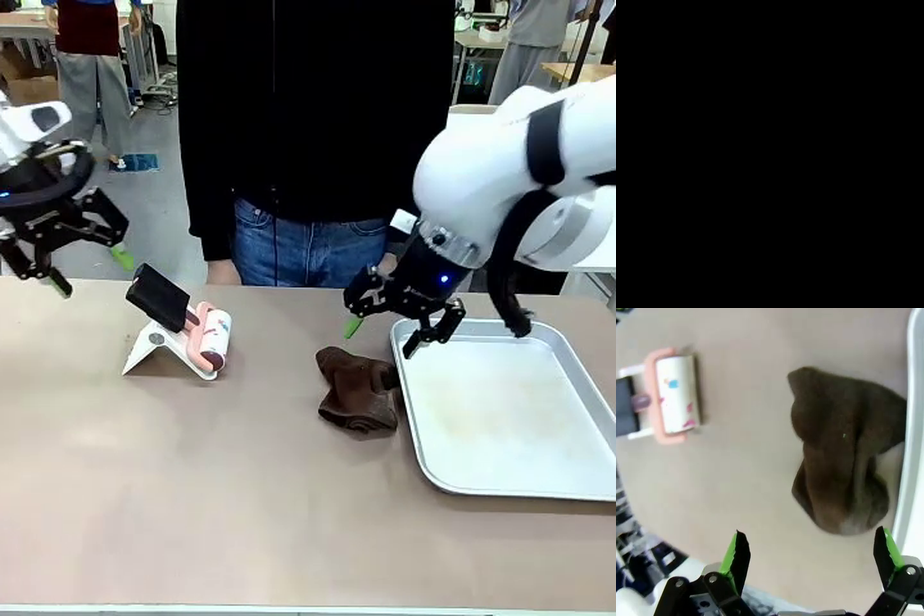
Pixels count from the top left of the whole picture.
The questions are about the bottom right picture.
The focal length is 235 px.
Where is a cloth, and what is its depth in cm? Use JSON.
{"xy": [847, 469], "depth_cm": 21.6}
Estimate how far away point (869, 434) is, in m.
0.204
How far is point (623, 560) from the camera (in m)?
1.562
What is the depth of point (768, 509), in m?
0.327
